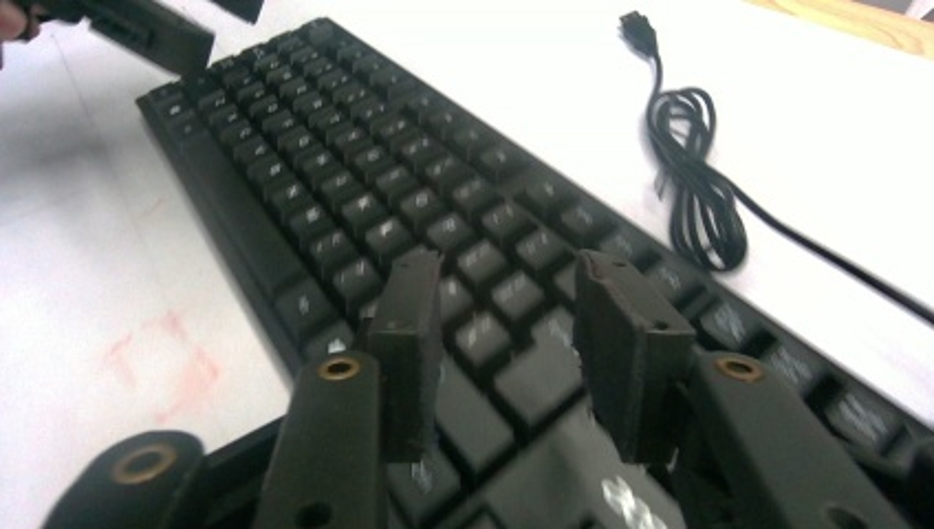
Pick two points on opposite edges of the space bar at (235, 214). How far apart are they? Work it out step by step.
Real size ≈ 1.6 cm
Endpoints: (223, 224), (256, 201)
Size in the image = √((256 - 223)² + (224 - 201)²) = 40 px
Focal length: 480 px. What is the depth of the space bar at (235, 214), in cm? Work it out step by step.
Distance = focal length × real size / size in the image = 480 × 1.6 / 40 = 19.2 cm
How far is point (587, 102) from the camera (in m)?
0.26
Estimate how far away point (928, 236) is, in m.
0.19
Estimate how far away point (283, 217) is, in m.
0.20
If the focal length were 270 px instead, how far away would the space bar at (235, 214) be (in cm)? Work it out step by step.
Distance = focal length × real size / size in the image = 270 × 1.6 / 40 = 10.8 cm
